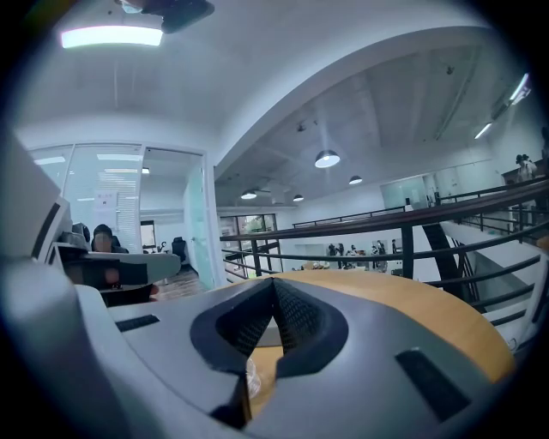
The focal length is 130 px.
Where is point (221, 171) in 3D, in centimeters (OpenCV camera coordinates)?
(-90.9, -81.7, 209.2)

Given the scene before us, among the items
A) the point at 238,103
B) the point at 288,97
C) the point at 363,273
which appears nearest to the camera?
the point at 363,273

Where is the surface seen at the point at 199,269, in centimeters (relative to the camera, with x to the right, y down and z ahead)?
(-138.1, 95.0, 212.3)

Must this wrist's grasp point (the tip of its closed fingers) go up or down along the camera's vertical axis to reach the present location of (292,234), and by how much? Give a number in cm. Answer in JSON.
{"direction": "down", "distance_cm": 7.7}

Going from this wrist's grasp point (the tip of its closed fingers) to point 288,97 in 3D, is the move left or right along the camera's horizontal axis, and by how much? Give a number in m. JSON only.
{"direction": "right", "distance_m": 0.132}

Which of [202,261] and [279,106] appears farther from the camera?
[202,261]

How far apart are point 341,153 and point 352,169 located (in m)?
1.138

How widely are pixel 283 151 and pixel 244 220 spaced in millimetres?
3777

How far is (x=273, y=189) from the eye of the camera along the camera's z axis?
4937 millimetres

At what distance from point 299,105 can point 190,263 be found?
4.928 meters

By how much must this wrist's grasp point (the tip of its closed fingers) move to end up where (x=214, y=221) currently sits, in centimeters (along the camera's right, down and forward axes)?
(-86.8, -0.4, 168.6)

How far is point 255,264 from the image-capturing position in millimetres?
1401

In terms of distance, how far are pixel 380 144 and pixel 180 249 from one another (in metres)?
7.813

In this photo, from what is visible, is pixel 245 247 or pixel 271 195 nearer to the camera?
pixel 271 195

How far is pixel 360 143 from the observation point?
3.585 metres

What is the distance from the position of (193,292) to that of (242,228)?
4.238 meters

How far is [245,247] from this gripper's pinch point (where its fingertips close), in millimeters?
6384

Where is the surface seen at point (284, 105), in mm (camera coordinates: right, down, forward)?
(93, -1046, 988)

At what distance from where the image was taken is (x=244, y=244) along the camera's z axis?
6.165 metres

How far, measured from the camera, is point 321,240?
6.211 meters

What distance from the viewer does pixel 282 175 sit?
17.744 feet

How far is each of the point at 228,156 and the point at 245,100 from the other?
79.9 cm

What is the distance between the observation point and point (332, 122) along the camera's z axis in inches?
106.23

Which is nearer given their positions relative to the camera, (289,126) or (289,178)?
(289,126)

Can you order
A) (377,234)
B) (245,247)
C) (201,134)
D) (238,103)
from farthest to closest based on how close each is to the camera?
(245,247) > (377,234) > (201,134) > (238,103)

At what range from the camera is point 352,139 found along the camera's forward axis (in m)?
3.384

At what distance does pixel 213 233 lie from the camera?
176.0 centimetres
